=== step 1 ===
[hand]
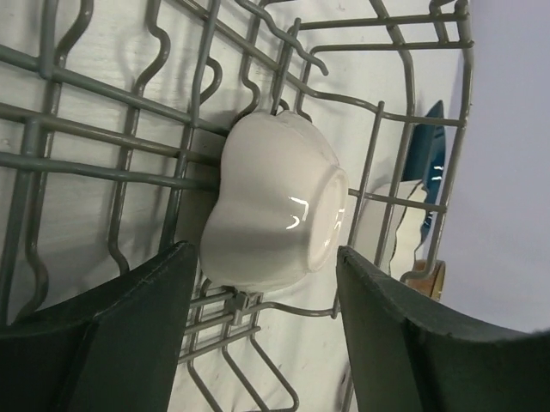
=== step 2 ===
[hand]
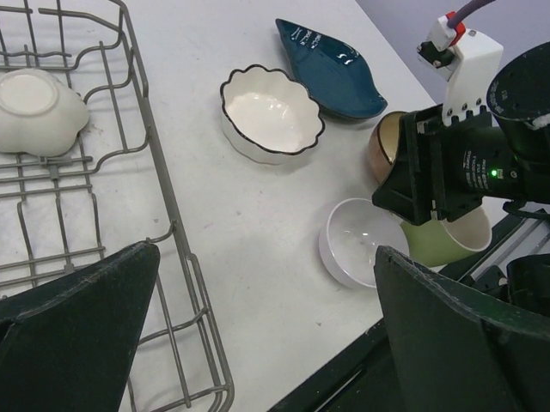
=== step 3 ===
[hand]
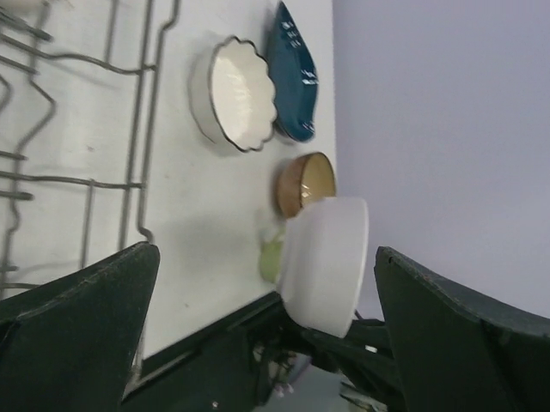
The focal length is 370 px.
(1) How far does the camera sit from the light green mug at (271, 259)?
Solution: 577 millimetres
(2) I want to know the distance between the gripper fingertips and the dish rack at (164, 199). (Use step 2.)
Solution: 286 millimetres
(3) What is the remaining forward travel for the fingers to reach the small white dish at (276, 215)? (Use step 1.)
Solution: 15 millimetres
